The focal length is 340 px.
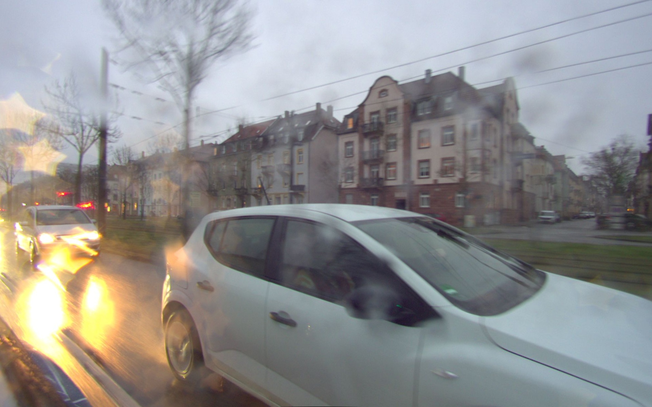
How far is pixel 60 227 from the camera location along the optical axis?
10.2 metres

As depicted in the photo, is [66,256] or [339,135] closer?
[66,256]

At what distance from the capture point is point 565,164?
1190cm

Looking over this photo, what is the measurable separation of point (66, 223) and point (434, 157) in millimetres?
35131

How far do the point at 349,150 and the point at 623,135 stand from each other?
92.2 feet

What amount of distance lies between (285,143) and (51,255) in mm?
46603

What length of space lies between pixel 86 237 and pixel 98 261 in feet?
3.59

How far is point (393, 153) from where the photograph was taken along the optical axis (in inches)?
1632

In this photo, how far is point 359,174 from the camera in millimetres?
44551

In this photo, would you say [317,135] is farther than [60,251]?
Yes

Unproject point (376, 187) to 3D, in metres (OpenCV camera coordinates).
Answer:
(6.99, -1.89, 42.86)

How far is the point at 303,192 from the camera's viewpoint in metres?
51.4

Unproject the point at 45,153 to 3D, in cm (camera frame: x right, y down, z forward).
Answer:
(-2296, -397, 2822)

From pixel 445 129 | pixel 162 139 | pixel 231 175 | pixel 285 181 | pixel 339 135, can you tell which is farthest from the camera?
pixel 231 175

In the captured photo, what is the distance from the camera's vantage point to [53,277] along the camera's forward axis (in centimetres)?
987

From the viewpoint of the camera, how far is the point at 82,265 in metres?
8.96

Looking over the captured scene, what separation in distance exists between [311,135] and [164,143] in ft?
74.8

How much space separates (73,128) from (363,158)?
32.3 meters

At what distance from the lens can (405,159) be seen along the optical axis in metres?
40.3

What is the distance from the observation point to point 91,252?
409 inches

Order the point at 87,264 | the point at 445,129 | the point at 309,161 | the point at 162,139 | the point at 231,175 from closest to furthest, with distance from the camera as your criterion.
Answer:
1. the point at 87,264
2. the point at 162,139
3. the point at 445,129
4. the point at 309,161
5. the point at 231,175

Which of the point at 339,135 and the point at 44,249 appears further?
the point at 339,135

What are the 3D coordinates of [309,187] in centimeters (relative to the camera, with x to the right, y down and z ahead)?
(-172, -215, 5089)
